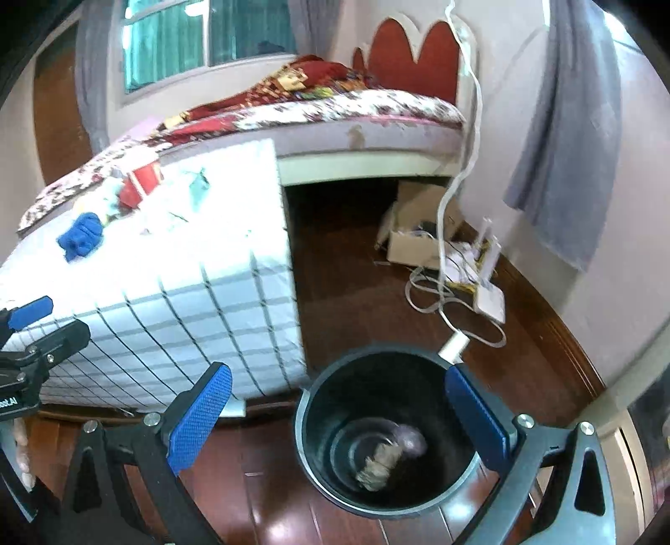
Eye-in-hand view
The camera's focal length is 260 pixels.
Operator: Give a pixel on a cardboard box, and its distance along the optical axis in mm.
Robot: [415, 247], 818 mm
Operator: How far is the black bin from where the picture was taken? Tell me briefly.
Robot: Somewhere near 455 mm.
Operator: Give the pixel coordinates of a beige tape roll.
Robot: This photo doesn't show any beige tape roll.
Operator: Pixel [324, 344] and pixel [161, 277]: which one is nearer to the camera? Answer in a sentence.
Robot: Pixel [161, 277] is in front.
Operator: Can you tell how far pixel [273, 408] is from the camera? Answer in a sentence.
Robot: Its depth is about 443 mm.
